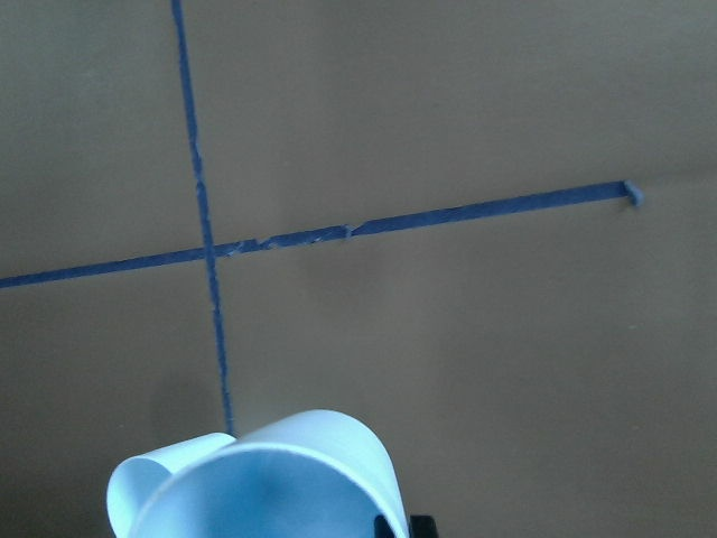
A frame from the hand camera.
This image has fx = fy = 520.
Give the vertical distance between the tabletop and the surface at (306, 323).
It's 0.000 meters up.
